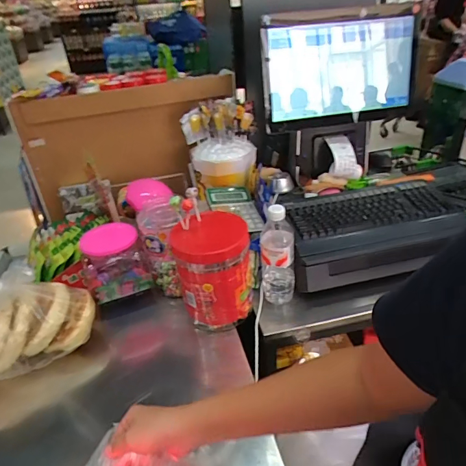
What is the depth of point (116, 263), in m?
0.789
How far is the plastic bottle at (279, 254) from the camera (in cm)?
80.8
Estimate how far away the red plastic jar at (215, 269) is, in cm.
78.8
